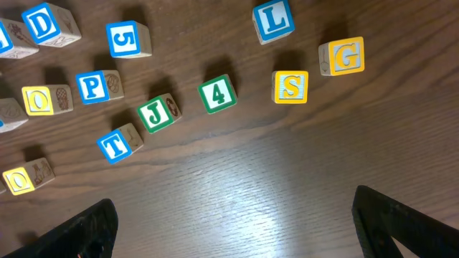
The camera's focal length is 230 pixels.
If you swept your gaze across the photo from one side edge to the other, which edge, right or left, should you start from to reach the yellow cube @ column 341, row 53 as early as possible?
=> right
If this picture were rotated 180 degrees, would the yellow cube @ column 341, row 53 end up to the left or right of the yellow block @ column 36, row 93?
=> left
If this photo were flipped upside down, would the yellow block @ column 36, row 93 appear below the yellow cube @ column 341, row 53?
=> no
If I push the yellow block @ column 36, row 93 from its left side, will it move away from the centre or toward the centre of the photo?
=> toward the centre
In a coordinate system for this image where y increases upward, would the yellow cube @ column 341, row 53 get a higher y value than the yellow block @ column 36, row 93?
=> yes
